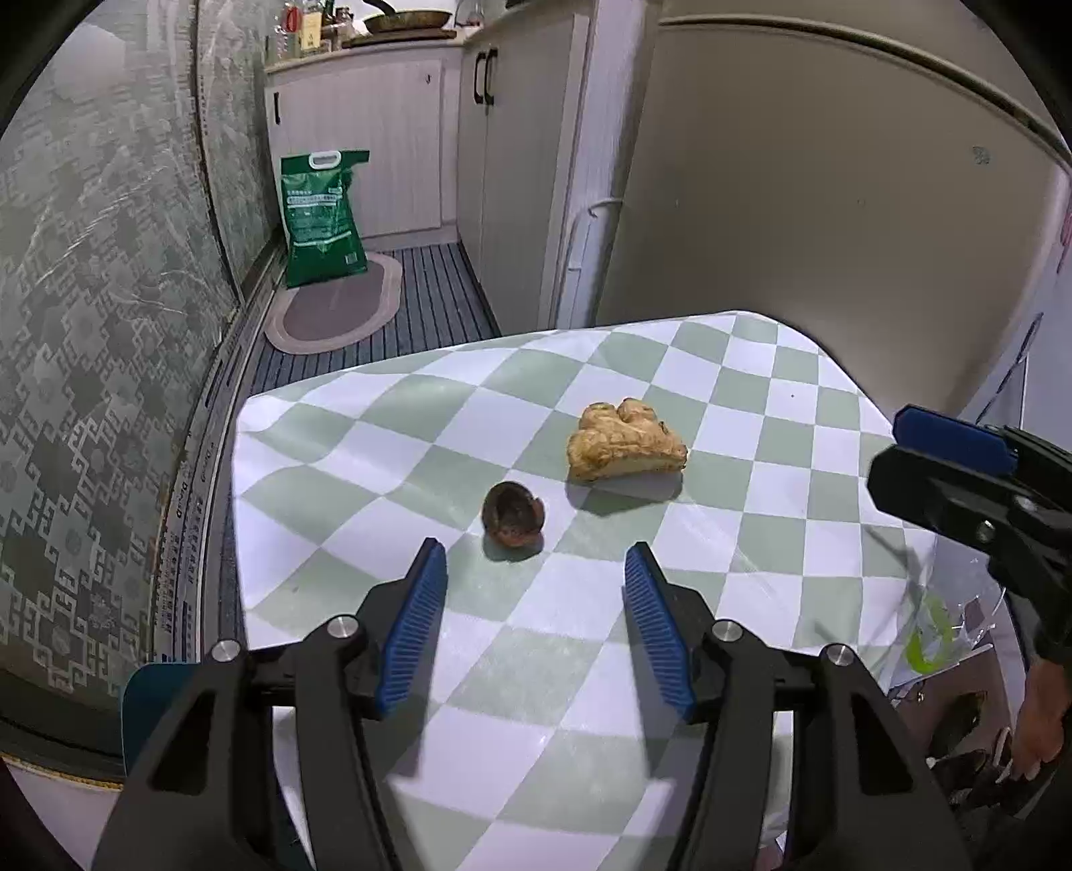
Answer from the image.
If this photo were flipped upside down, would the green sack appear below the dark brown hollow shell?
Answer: yes
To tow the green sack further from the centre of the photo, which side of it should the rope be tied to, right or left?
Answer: left
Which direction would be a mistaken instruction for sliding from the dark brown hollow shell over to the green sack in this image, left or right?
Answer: right
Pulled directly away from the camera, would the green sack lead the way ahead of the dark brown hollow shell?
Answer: yes
